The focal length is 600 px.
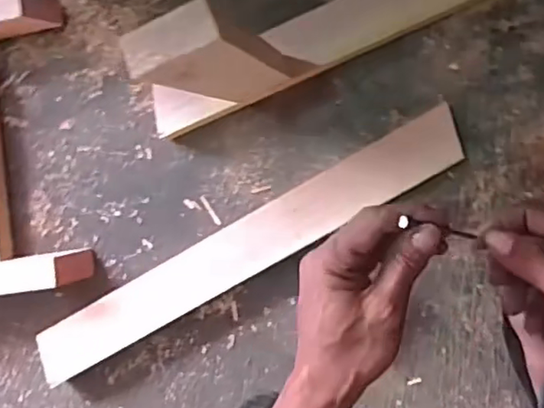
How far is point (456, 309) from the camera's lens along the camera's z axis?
571mm

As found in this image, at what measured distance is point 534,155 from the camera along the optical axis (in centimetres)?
54.4

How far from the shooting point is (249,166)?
61.0cm

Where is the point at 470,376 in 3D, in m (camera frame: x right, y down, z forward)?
(0.188, 0.161, 0.572)

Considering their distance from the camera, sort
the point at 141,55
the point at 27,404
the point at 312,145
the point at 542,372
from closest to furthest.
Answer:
1. the point at 141,55
2. the point at 542,372
3. the point at 312,145
4. the point at 27,404

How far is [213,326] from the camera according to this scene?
0.623 m

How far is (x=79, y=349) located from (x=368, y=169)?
13.39 inches

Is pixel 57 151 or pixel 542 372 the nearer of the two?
pixel 542 372

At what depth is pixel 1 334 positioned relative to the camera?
66.5 centimetres

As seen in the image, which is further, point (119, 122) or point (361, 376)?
point (119, 122)

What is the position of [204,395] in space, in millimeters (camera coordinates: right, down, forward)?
(-67, 191, 628)

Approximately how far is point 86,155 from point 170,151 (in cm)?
9.5

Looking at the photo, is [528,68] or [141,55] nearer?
[141,55]

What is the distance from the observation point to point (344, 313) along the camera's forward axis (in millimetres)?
364

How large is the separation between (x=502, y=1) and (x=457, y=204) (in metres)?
0.197

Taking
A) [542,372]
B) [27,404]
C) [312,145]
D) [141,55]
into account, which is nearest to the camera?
[141,55]

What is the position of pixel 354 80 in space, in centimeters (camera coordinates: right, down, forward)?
(8.2, -12.3, 58.2)

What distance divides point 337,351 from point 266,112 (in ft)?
1.008

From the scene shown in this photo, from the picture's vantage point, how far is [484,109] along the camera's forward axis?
1.809ft

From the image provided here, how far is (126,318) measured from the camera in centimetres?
61.7

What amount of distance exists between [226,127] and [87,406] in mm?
327

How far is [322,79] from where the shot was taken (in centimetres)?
59.1

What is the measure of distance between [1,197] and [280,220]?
0.309m
